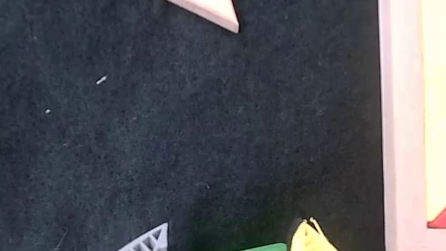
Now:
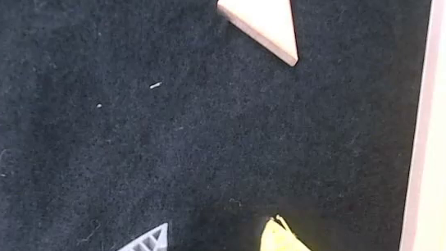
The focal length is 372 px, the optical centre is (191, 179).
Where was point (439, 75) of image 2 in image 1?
[396, 13]
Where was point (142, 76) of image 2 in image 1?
[86, 73]
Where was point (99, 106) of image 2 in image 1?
[48, 111]
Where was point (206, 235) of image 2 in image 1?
[179, 224]
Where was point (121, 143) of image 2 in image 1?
[77, 145]
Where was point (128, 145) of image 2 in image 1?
[84, 146]
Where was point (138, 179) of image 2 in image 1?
[100, 178]
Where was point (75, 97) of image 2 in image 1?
[22, 106]
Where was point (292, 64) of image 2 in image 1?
[236, 31]
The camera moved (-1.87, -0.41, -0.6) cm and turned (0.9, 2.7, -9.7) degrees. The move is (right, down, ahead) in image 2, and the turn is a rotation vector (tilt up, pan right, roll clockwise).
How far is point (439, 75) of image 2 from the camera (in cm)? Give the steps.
Same point in image 1: (396, 13)
Lens distortion: small
Corrected for the turn = (396, 13) rotated by (-0.9, -2.7, 9.7) degrees = (396, 58)
Disparity in x = 396 - 439 = -43 px
Pixels from centre = 396 - 191 = 205 px
Depth = (focal length * move right - pixels from centre * move ahead) / disparity = (372 * (-1.87) - 205 * (-0.6)) / (-43) = (-695.64 - (-123)) / (-43) = -572.64 / (-43) = 13.3 cm
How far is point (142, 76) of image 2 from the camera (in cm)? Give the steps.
Same point in image 1: (86, 73)
Lens distortion: small
Corrected for the turn = (86, 73) rotated by (-0.9, -2.7, 9.7) degrees = (87, 60)
Disparity in x = 87 - 142 = -55 px
Pixels from centre = 87 - 191 = -104 px
Depth = (focal length * move right - pixels from centre * move ahead) / disparity = (372 * (-1.87) - (-104) * (-0.6)) / (-55) = (-695.64 - 62.4) / (-55) = -758.04 / (-55) = 13.8 cm
